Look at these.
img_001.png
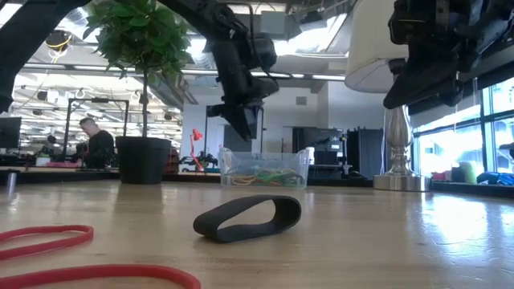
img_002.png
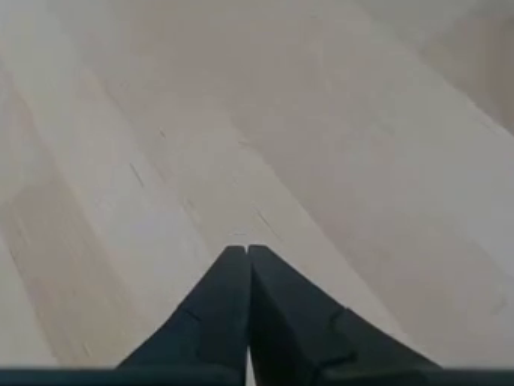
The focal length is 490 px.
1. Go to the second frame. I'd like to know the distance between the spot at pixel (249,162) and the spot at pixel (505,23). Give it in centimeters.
14.1 centimeters
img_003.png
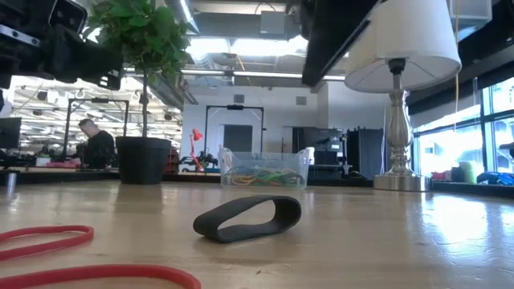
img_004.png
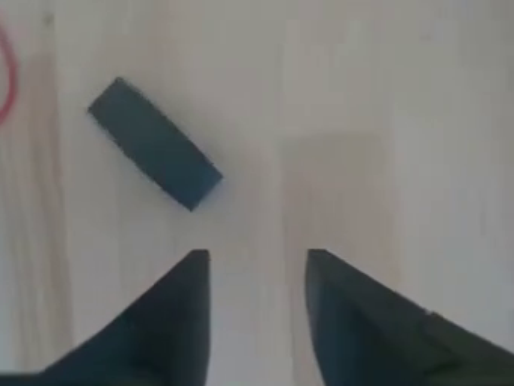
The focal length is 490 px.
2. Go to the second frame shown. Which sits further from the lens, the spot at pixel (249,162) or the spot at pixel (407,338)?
the spot at pixel (249,162)
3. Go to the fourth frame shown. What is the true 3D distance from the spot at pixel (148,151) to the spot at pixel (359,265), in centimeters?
10.0 centimeters
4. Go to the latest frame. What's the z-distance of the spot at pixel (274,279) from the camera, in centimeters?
21.0 centimeters
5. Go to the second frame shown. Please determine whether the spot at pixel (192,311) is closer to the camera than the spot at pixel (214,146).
yes
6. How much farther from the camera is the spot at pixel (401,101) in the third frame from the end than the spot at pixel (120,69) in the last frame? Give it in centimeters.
4.3 centimeters
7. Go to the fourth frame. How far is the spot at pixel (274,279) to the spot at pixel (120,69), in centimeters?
11.1 centimeters
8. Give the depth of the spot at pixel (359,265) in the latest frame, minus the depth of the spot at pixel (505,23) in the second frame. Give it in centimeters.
-4.0 centimeters
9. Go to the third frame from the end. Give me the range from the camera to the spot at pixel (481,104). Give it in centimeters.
23.8 centimeters
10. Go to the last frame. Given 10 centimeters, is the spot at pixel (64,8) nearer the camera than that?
no
